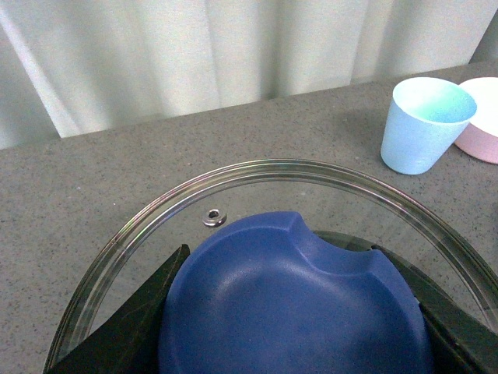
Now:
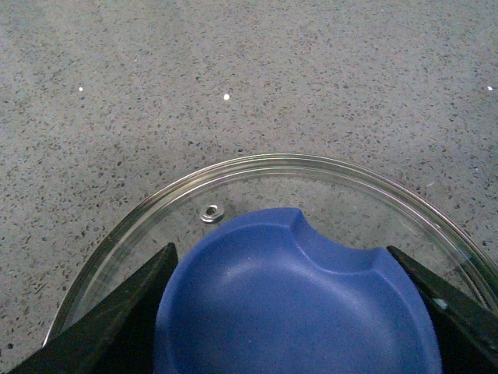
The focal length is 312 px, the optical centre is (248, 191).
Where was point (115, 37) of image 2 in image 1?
out of view
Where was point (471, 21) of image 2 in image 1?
hidden
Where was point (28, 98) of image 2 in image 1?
out of view
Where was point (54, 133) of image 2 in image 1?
out of view
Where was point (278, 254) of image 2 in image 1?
moved
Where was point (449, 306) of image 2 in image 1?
on the gripper
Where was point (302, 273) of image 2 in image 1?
moved
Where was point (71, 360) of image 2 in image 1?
on the gripper
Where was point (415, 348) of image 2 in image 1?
on the gripper
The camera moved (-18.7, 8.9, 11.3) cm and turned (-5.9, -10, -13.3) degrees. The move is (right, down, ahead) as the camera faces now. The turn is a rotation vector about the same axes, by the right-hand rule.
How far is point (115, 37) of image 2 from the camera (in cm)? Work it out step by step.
Match in image 1: out of view, so can't triangulate
Depth ≈ 23.5 cm
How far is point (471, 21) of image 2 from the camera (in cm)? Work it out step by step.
Match in image 1: hidden, so can't triangulate
Depth ≈ 22.9 cm
